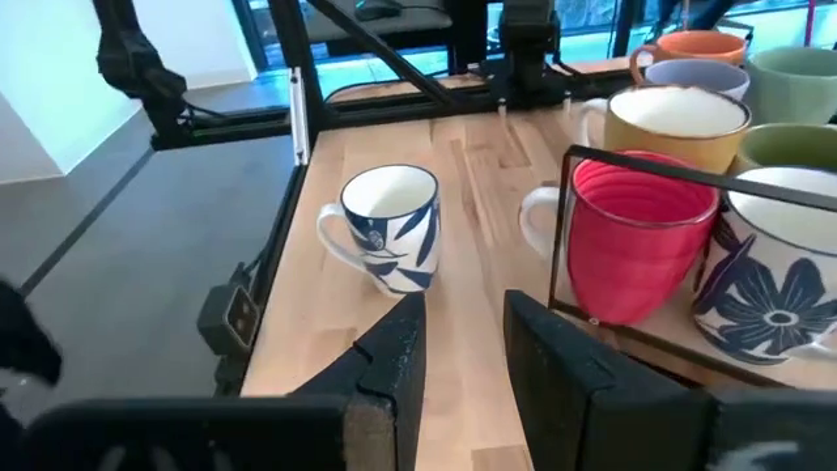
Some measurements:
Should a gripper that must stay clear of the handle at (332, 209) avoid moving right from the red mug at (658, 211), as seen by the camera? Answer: no
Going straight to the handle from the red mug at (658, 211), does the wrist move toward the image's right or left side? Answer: left
